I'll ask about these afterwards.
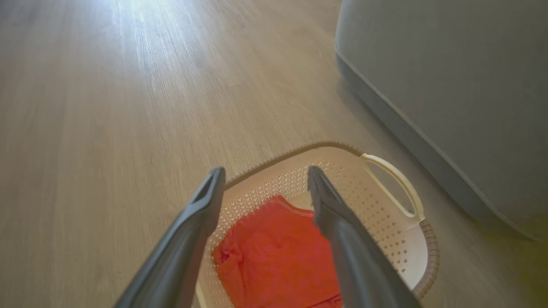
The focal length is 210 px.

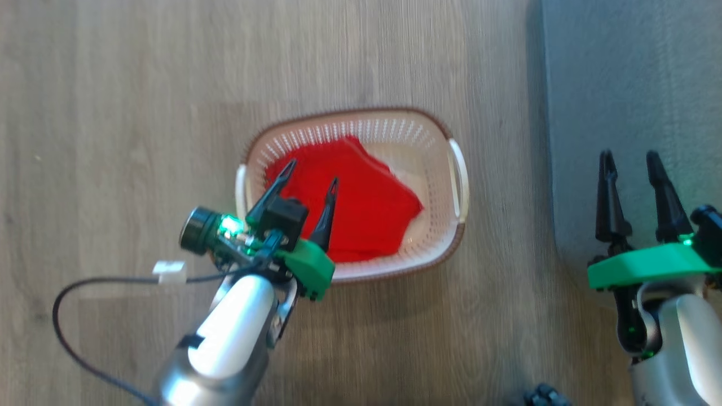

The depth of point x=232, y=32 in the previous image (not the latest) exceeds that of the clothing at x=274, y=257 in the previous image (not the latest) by 17.3 in.
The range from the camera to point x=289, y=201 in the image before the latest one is 16.2 in.
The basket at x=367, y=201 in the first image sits 13.5 in from the camera.
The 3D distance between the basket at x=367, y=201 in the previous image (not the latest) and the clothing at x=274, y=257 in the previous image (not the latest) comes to 6.9 in.
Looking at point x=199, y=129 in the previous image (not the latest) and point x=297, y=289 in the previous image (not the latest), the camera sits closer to point x=297, y=289 in the previous image (not the latest).
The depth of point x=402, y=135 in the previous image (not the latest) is 17.0 in.
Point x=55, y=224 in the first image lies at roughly 16.3 in from the camera.
